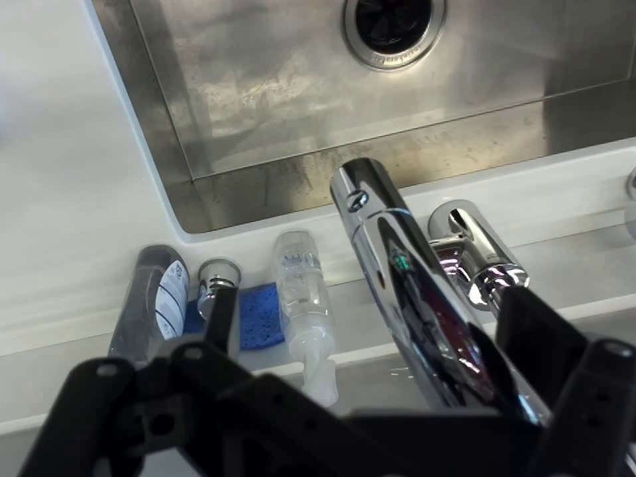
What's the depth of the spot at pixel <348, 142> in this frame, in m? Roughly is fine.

0.64 metres

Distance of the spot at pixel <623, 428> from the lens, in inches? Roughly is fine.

3 inches

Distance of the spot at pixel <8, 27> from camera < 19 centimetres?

no

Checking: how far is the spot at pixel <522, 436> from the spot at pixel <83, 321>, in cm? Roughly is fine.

53 centimetres

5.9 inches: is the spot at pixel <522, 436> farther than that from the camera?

no

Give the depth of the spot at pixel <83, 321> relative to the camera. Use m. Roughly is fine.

0.52 metres

